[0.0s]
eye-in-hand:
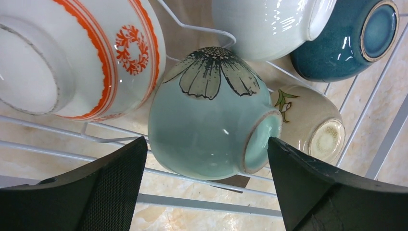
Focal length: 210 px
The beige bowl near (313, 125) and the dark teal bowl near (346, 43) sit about 4 inches from each other.
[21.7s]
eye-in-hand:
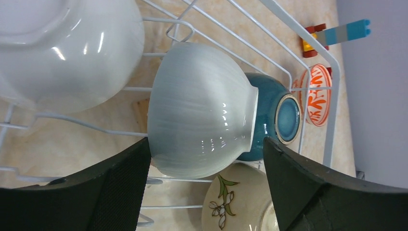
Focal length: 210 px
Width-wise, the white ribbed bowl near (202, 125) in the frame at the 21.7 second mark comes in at 3 inches.
